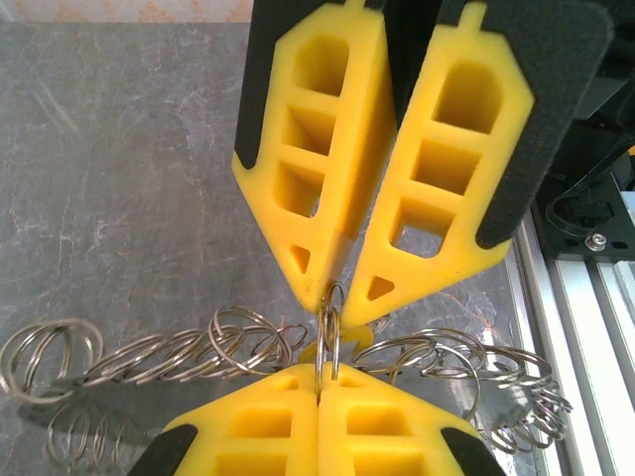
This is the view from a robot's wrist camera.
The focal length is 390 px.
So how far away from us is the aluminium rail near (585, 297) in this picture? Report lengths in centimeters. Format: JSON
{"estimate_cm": 28.0}
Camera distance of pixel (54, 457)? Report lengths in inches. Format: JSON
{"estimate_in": 9.4}
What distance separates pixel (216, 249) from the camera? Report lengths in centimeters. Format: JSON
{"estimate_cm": 31.9}
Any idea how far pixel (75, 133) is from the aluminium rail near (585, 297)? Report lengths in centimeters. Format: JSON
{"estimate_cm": 49.5}
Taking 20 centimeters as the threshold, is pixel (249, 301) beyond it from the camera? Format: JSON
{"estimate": true}
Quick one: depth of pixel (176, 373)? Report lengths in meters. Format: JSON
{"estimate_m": 0.264}
